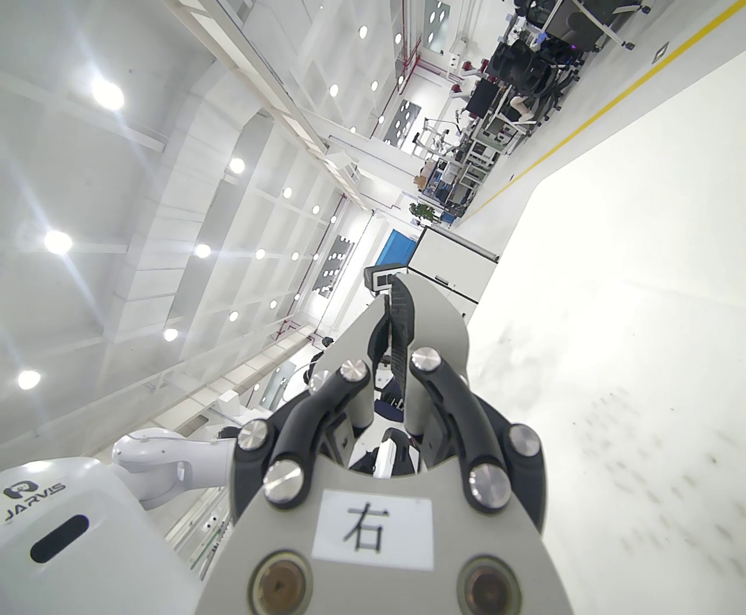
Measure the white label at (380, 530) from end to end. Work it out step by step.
True size ≈ 2.4 cm
Endpoints: (317, 524), (432, 535)
Size in pixels = √((432 - 317)² + (535 - 524)²) = 116 px
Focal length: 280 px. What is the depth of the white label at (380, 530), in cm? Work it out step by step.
Depth = focal length × true size / size in pixels = 280 × 2.4 / 116 = 5.8 cm
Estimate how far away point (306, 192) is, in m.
5.90
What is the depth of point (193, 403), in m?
4.95
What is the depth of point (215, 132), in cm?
339.3
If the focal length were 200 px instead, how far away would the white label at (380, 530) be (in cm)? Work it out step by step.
Depth = focal length × true size / size in pixels = 200 × 2.4 / 116 = 4.1 cm
